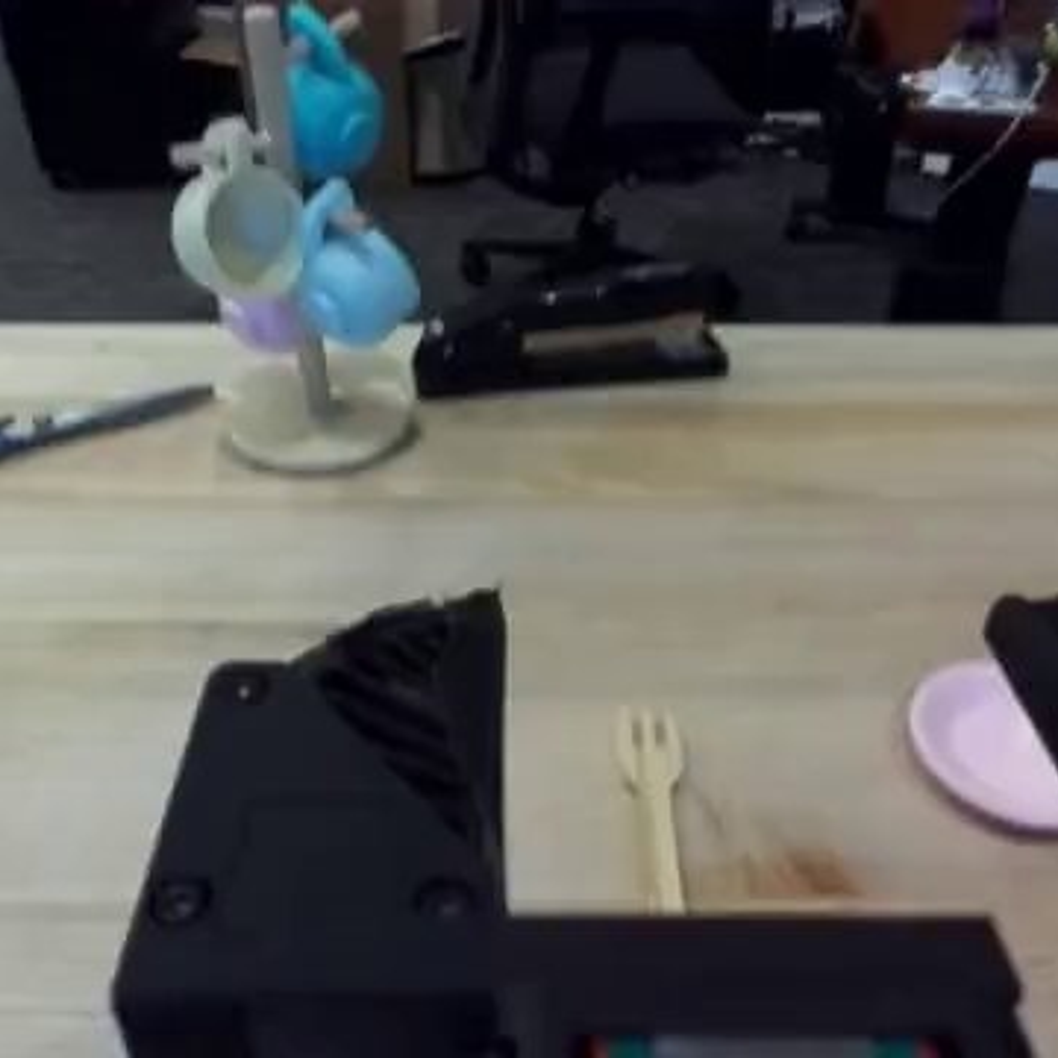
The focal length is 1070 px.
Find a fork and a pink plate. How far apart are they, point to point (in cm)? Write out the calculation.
Fork: pixel (653, 794), depth ≈ 40.1 cm
Pink plate: pixel (985, 747), depth ≈ 41.5 cm
Difference in the image plane ≈ 13.2 cm
Depth difference = 41.5 - 40.1 = 1.4 cm
Straight-line distance = √(difference in the image plane² + depth difference²) = √(13.2² + 1.4²) = 13.3 cm
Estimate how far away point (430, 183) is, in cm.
314.3
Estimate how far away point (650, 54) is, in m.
2.063
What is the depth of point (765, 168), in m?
3.174
